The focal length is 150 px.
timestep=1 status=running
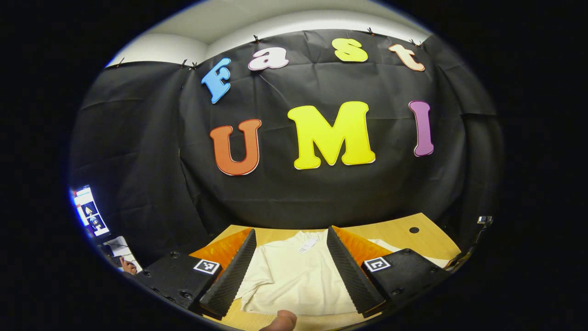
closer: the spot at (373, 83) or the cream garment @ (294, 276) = the cream garment @ (294, 276)
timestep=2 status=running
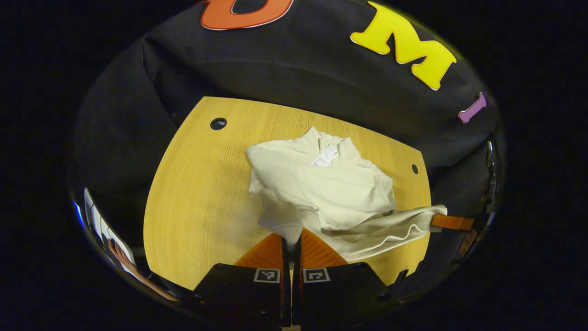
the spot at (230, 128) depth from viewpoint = 36.7 cm
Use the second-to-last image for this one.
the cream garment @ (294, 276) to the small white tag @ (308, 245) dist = 18.3 cm
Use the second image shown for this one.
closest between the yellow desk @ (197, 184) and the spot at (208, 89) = the yellow desk @ (197, 184)
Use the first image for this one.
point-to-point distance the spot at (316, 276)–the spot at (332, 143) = 54.5 cm
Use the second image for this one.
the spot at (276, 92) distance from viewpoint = 39.5 cm
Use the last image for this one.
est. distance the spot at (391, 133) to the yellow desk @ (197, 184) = 68.6 cm
